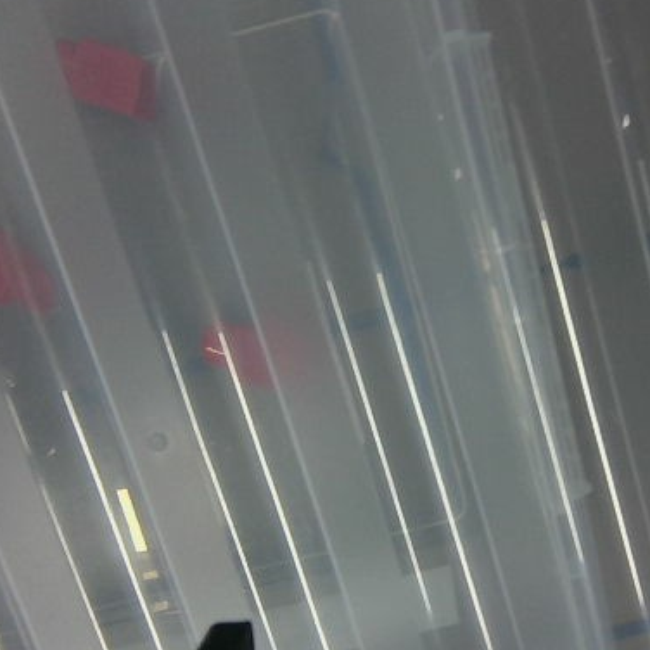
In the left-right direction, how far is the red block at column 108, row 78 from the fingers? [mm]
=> 128 millimetres to the left
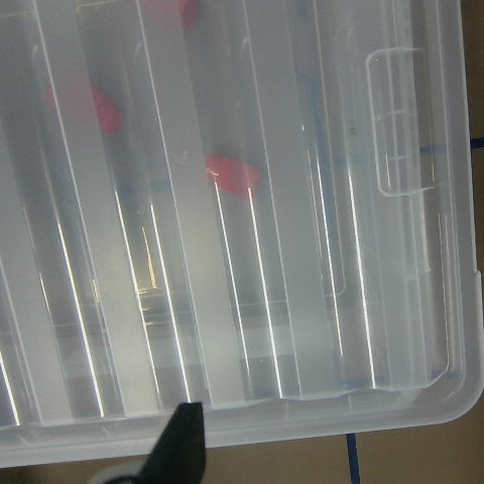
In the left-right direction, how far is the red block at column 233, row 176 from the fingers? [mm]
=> 73 millimetres to the left
